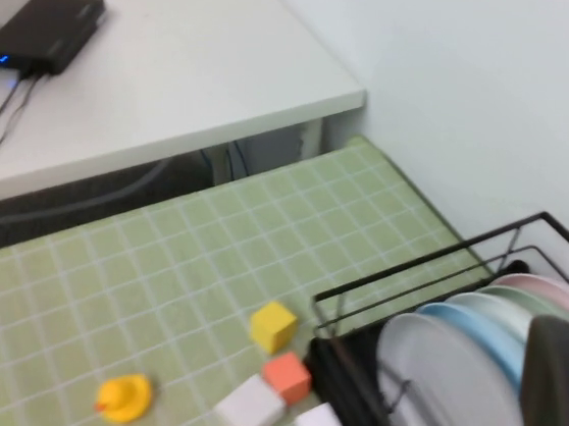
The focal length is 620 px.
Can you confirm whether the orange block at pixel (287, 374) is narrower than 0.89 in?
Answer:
No
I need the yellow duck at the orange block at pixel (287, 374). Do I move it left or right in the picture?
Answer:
Right
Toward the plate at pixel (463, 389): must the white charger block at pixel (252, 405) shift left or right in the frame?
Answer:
Right
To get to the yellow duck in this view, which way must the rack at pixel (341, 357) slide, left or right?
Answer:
Left
